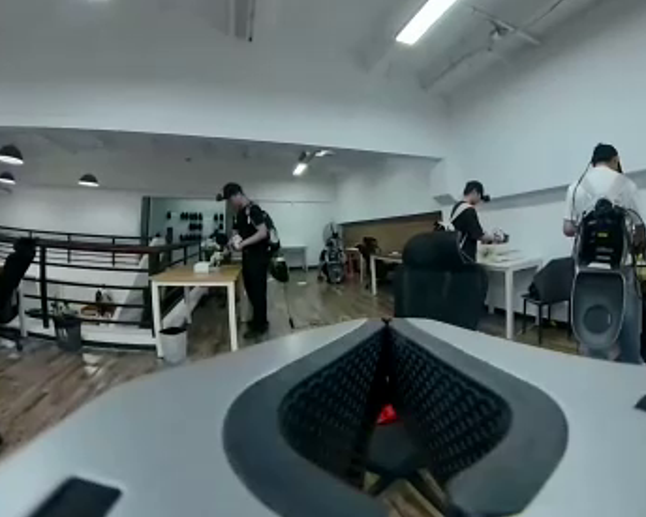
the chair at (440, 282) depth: 1.2 m
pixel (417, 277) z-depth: 1.3 m
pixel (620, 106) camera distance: 1.3 m
